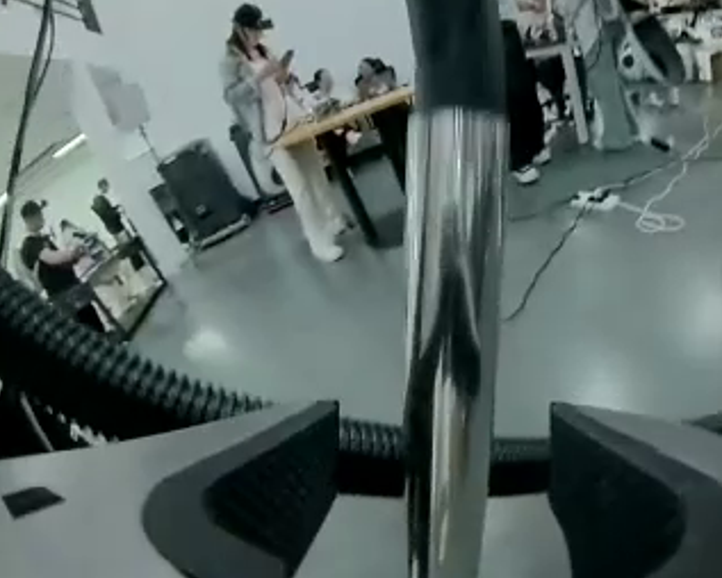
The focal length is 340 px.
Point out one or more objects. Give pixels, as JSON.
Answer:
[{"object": "chrome tube", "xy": [447, 331]}]

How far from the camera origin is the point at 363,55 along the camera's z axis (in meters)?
3.809

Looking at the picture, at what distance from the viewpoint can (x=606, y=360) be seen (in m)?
0.816

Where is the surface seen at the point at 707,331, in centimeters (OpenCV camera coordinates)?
(96.1, 16.0, 68.1)

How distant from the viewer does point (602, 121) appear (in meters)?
1.728

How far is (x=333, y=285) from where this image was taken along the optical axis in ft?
6.331

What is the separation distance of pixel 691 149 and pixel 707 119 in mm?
686

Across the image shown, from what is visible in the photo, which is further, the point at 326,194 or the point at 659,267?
the point at 326,194

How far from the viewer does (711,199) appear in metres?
1.003

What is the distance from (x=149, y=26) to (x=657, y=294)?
5209 mm

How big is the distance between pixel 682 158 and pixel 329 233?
7.326ft

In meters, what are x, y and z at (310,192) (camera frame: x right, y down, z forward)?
(-0.328, -0.601, 2.143)

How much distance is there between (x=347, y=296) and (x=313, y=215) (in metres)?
0.687

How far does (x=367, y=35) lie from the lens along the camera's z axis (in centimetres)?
373.0

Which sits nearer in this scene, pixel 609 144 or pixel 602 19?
pixel 602 19

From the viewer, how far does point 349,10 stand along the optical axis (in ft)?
11.719

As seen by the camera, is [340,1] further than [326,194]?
Yes

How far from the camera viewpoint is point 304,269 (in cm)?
228.0
